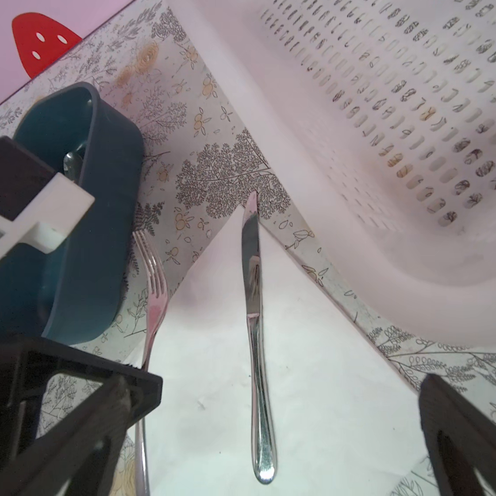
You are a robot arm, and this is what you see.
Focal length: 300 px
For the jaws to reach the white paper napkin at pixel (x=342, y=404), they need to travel 4.3 cm right, 8.8 cm down and 5.5 cm forward.
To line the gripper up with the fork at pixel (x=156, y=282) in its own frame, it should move 10.7 cm left and 8.4 cm down.
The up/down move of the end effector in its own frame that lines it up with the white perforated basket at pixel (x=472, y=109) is 6.4 cm up.
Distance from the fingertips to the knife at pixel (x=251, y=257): 14.4 cm.
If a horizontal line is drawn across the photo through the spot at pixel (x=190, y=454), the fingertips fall above it.
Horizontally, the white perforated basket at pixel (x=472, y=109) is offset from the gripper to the right.
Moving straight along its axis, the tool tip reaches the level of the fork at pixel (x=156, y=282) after 16.5 cm.
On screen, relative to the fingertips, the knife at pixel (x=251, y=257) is higher.
